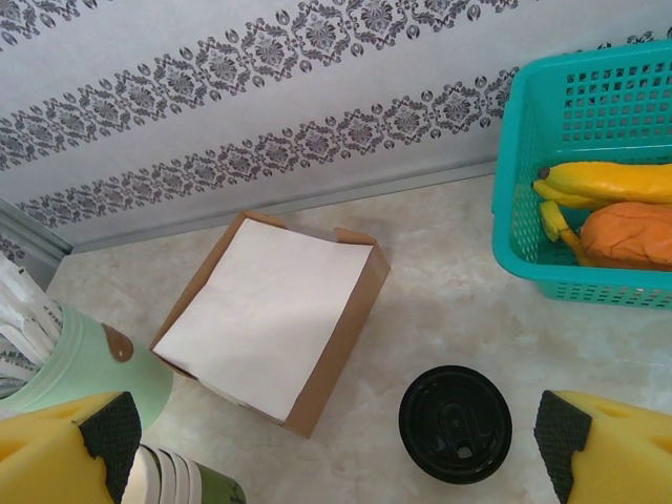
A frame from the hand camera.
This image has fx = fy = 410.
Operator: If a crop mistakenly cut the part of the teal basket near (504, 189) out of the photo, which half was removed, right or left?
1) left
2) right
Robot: 2
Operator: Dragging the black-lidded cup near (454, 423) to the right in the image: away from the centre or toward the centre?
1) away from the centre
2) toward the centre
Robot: 1
